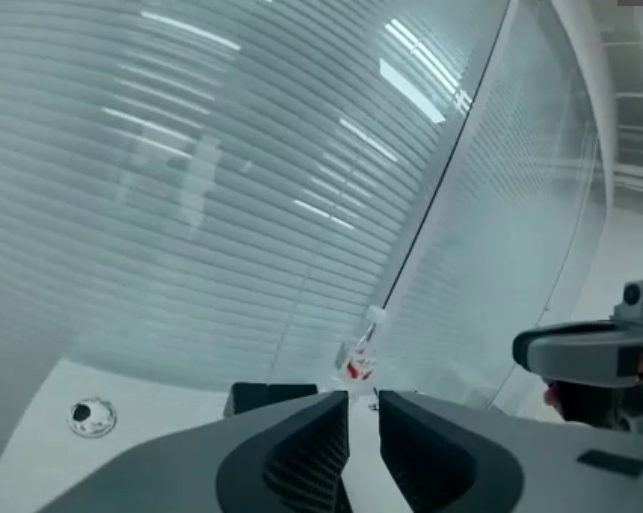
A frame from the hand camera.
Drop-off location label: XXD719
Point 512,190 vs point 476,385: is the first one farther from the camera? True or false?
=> false
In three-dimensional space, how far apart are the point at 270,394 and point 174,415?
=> Roughly 170 mm in a straight line.
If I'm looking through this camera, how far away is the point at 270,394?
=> Maybe 255 mm.
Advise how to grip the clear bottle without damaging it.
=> Close the jaws gently around the middle of the bottle and keep it upright so that the thin plastic is not crushed.
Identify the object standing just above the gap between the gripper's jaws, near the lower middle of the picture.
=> It is a clear plastic bottle with a white cap and red markings on its label.
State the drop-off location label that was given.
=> The drop-off location label is XXD719.
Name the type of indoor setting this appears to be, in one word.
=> Office
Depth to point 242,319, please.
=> About 360 mm from the camera.
